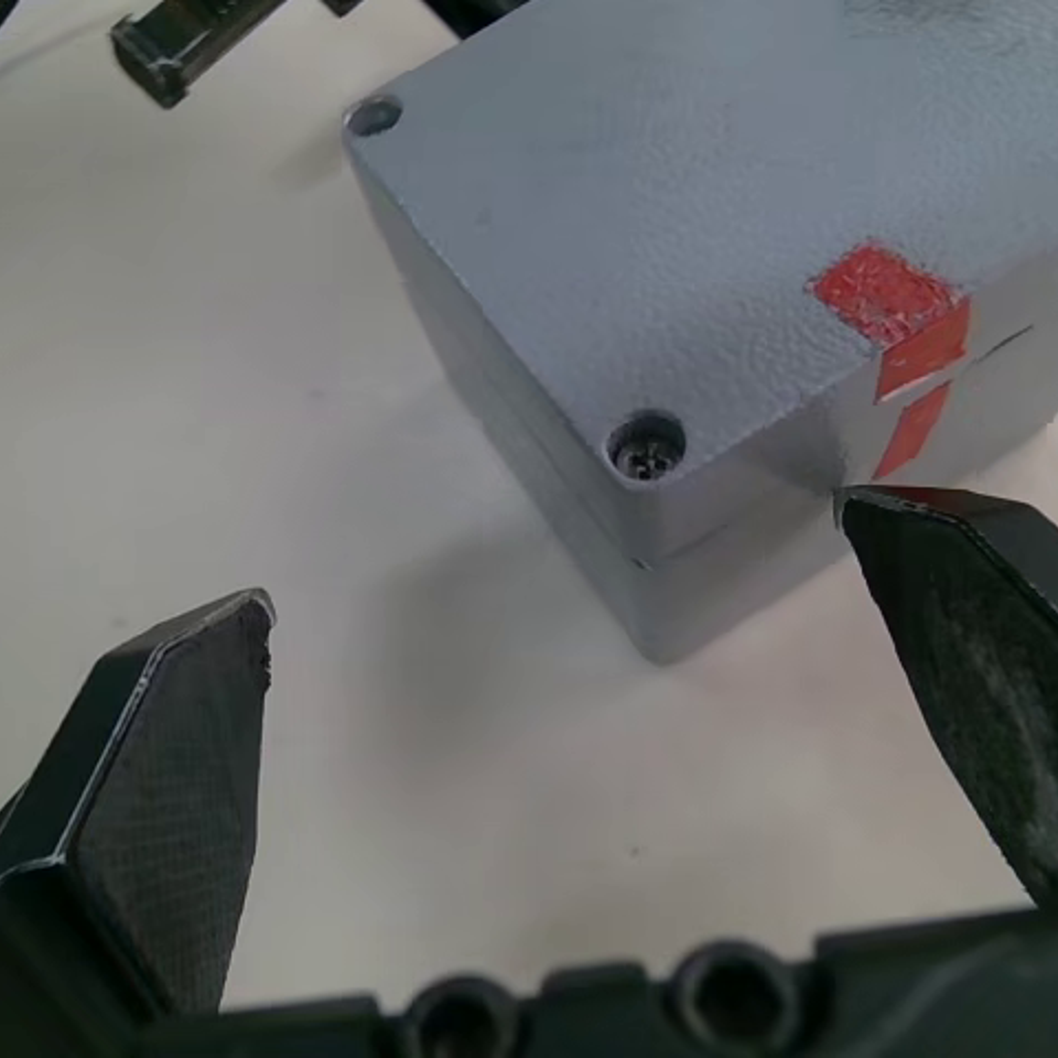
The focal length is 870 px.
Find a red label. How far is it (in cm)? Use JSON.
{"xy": [902, 307], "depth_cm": 8.7}
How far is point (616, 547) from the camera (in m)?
0.104
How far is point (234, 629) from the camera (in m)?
0.094
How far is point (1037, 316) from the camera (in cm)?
9.9
